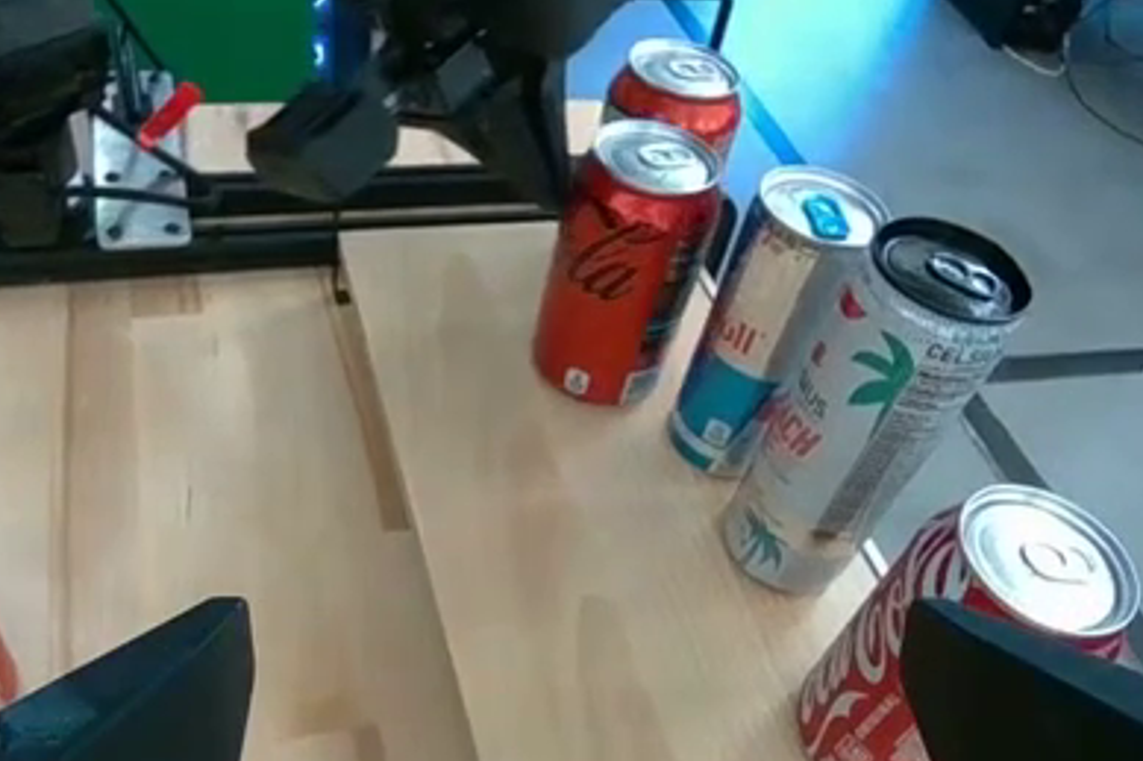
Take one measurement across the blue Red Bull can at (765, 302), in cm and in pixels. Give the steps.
Physical size ≈ 13.7 cm
Endpoints: (681, 456), (835, 175)
Size in the image = √((835 - 681)² + (456 - 175)²) = 320 px
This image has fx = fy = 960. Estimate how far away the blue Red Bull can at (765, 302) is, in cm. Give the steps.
Depth = focal length × physical size / size in the image = 960 × 13.7 / 320 = 41.1 cm
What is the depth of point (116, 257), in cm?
53.4
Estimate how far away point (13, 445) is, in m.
0.460
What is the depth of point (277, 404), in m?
0.500
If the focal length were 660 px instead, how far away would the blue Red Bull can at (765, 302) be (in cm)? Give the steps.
Depth = focal length × physical size / size in the image = 660 × 13.7 / 320 = 28.3 cm
